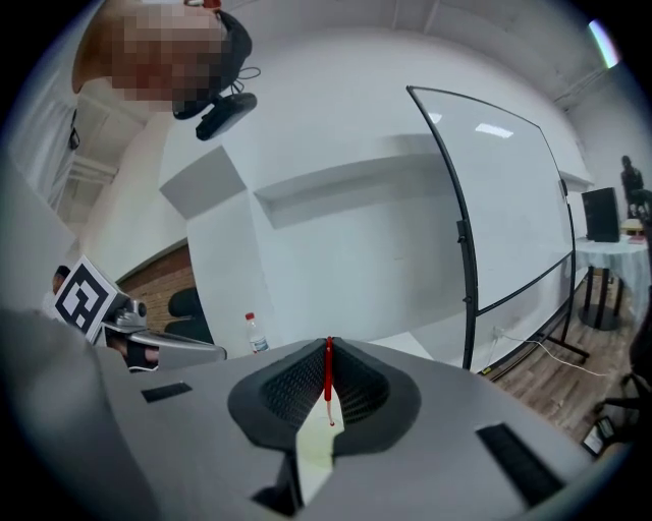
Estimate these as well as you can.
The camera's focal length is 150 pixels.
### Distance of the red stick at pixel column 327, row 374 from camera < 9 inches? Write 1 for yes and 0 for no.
1

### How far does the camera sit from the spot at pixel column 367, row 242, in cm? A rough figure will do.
70

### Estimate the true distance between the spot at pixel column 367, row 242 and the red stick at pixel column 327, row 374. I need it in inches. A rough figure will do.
26

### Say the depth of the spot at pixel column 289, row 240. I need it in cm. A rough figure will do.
73

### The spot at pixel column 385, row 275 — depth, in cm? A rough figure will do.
69

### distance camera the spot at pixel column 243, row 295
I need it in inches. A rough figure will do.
23

